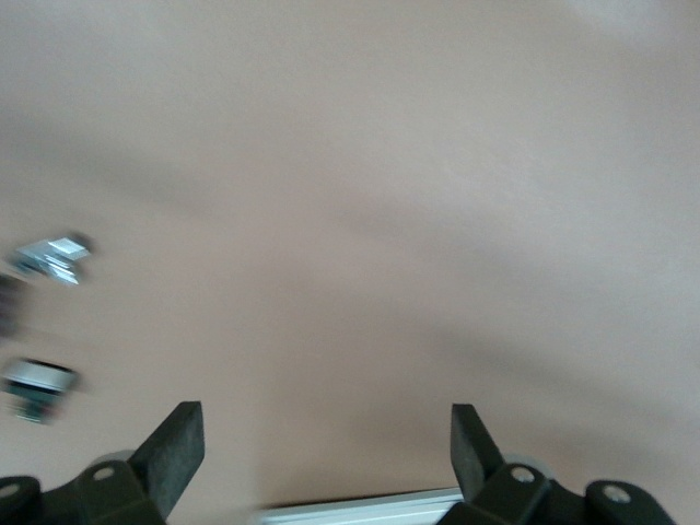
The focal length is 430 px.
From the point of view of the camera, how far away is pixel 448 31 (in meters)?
0.37

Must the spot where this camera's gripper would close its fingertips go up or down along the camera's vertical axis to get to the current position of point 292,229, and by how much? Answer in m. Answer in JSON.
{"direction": "up", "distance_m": 0.099}

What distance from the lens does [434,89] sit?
0.39 meters

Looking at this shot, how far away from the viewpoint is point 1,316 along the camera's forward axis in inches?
14.84

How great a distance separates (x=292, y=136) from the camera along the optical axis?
382mm

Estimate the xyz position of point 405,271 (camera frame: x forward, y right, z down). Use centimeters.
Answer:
(44.4, 5.4, 0.5)

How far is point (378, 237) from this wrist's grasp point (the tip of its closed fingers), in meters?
0.28

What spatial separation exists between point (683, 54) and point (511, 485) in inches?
19.47

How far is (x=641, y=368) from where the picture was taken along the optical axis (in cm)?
54.4

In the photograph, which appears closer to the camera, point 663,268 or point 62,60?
point 62,60

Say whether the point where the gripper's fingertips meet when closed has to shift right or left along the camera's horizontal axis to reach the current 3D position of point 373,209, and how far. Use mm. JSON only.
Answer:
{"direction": "right", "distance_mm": 30}

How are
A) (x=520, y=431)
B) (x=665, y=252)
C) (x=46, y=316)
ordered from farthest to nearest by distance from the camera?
1. (x=520, y=431)
2. (x=665, y=252)
3. (x=46, y=316)

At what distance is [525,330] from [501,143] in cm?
21.9

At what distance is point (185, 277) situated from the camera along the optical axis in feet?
1.34

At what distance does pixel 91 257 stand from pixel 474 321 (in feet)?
1.30

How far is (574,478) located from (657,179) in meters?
0.42

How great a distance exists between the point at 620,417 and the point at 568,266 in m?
0.26

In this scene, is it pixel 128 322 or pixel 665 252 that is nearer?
pixel 128 322

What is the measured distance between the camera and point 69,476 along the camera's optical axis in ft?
1.52

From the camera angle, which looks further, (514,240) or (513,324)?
(513,324)

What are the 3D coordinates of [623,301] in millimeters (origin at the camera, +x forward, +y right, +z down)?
(503, 324, 41)

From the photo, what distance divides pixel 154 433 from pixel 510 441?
531 millimetres

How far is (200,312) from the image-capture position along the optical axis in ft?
1.39

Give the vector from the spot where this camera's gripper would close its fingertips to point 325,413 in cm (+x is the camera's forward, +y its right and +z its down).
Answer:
(32.5, -2.2, 10.7)

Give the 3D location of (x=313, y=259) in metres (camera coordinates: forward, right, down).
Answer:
(0.424, -0.040, -0.007)

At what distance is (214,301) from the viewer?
422 mm

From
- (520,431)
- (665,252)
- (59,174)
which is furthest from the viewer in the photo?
(520,431)
